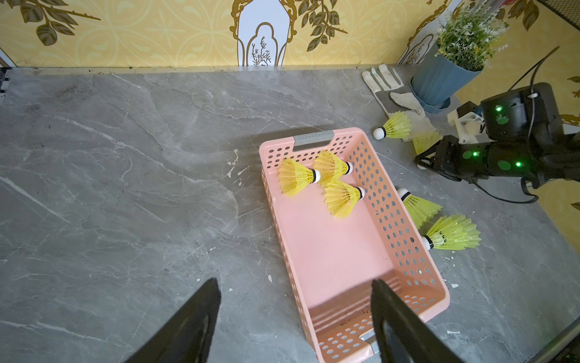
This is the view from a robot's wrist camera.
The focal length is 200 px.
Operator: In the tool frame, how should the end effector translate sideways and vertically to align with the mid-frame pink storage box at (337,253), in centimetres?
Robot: right: 8.2 centimeters, then down: 19.1 centimeters
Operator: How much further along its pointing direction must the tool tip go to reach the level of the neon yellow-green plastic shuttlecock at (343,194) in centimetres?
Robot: 26.0 centimeters
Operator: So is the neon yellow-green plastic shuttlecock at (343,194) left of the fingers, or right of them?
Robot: right
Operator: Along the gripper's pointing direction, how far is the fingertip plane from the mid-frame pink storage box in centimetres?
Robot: 20.1 centimeters
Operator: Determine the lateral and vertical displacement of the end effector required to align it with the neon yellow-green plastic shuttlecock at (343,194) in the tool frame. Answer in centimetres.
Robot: right: 9.7 centimeters, then down: 11.2 centimeters
